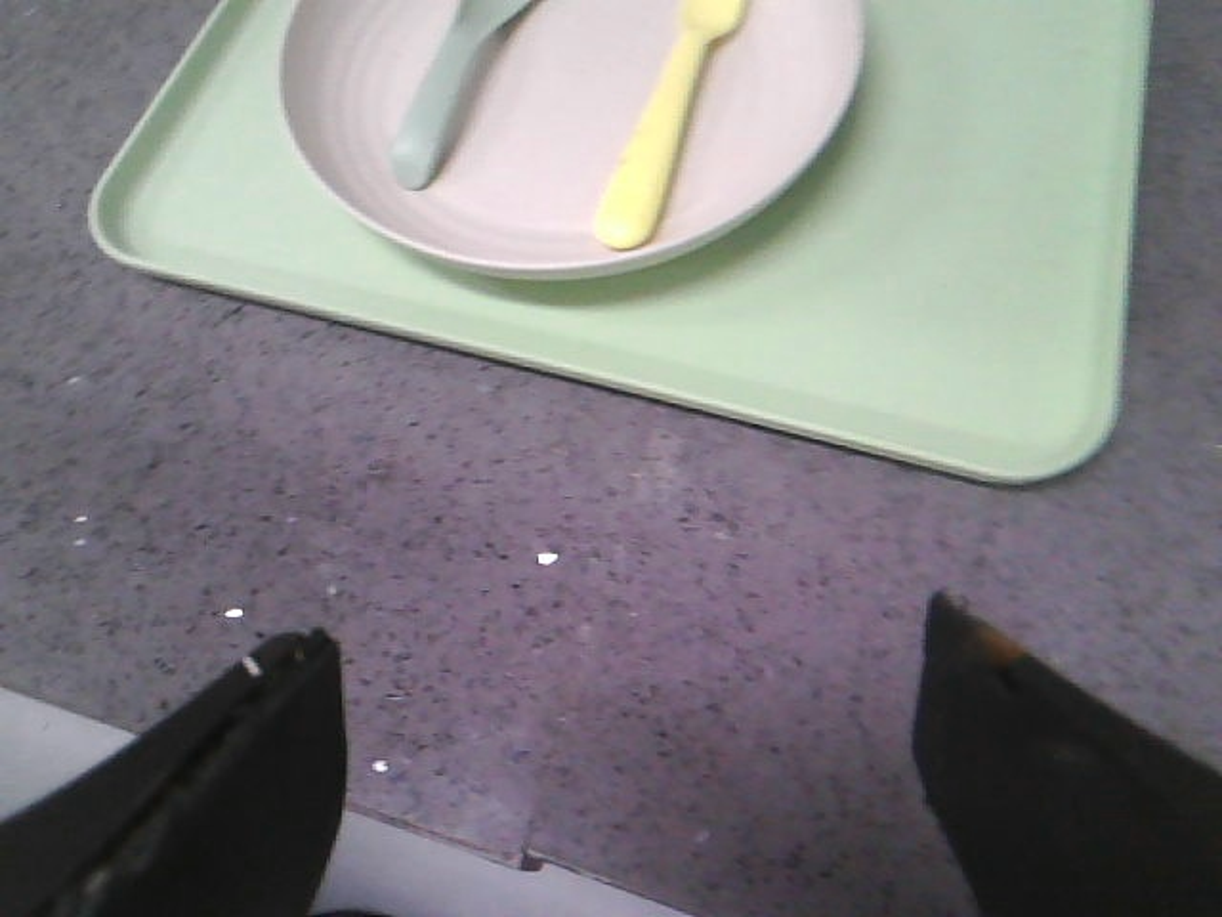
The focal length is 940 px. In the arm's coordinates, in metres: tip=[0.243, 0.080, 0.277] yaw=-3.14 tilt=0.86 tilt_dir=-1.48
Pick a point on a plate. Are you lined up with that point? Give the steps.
Plate: at (506, 211)
Where the gripper would land if lowered straight down: (694, 836)
Offset right in the picture ~ -0.060 m
Offset up in the picture ~ 0.221 m
Picture right, in the arm's axes = (cos(yaw), sin(yaw)) = (cos(-3.14), sin(-3.14)) = (-1.000, -0.002)
Picture up, in the arm's axes = (-sin(yaw), cos(yaw)) = (0.002, -1.000)
Move = offset right * picture right + offset up * picture up = -0.060 * (-1.000, -0.002) + 0.221 * (0.002, -1.000) = (0.060, -0.221) m
Goal = tip + move = (0.243, 0.080) + (0.060, -0.221) = (0.303, -0.141) m
Distance to move = sqrt(0.060**2 + (-0.221)**2) = 0.229 m
Lined up (within 0.02 m)? 0.229 >= 0.02, so no
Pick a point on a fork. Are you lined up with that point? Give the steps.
Fork: at (426, 134)
Where the gripper would land if lowered straight down: (694, 836)
Offset right in the picture ~ -0.092 m
Offset up in the picture ~ 0.257 m
Picture right, in the arm's axes = (cos(yaw), sin(yaw)) = (cos(-3.14), sin(-3.14)) = (-1.000, -0.002)
Picture up, in the arm's axes = (-sin(yaw), cos(yaw)) = (0.002, -1.000)
Move = offset right * picture right + offset up * picture up = -0.092 * (-1.000, -0.002) + 0.257 * (0.002, -1.000) = (0.093, -0.257) m
Goal = tip + move = (0.243, 0.080) + (0.093, -0.257) = (0.336, -0.177) m
Distance to move = sqrt(0.093**2 + (-0.257)**2) = 0.273 m
Lined up (within 0.02 m)? 0.273 >= 0.02, so no
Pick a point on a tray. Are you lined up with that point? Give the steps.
Tray: at (919, 310)
Where the gripper would land if lowered straight down: (694, 836)
Offset right in the picture ~ 0.085 m
Offset up in the picture ~ 0.164 m
Picture right, in the arm's axes = (cos(yaw), sin(yaw)) = (cos(-3.14), sin(-3.14)) = (-1.000, -0.002)
Picture up, in the arm's axes = (-sin(yaw), cos(yaw)) = (0.002, -1.000)
Move = offset right * picture right + offset up * picture up = 0.085 * (-1.000, -0.002) + 0.164 * (0.002, -1.000) = (-0.085, -0.164) m
Goal = tip + move = (0.243, 0.080) + (-0.085, -0.164) = (0.158, -0.084) m
Distance to move = sqrt((-0.085)**2 + (-0.164)**2) = 0.185 m
Lined up (within 0.02 m)? 0.185 >= 0.02, so no
